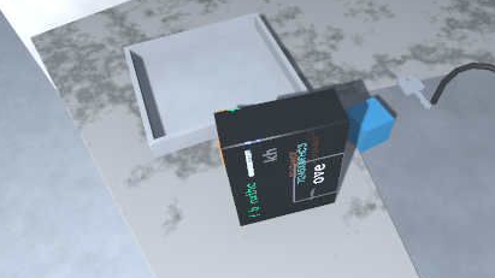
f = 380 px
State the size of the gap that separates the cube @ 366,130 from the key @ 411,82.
roughly 5 cm
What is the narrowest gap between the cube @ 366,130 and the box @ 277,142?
roughly 4 cm
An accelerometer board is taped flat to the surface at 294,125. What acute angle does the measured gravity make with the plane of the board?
roughly 88 deg
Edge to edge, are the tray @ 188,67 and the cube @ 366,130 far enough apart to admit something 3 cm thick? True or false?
true
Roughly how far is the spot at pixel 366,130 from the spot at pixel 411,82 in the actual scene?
roughly 11 cm
